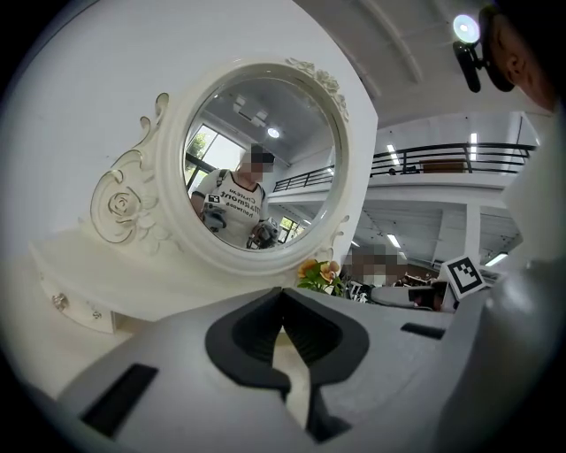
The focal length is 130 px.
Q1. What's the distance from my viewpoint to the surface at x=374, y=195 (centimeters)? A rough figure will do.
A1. 226 cm, roughly.

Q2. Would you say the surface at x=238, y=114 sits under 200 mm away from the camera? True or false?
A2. False

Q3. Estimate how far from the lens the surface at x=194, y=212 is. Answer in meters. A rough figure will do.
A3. Maybe 0.23 m.

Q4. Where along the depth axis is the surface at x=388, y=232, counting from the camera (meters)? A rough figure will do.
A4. 3.47 m or so.

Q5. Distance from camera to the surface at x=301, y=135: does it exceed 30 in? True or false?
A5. False

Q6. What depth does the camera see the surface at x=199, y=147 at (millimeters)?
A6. It's 229 mm away.

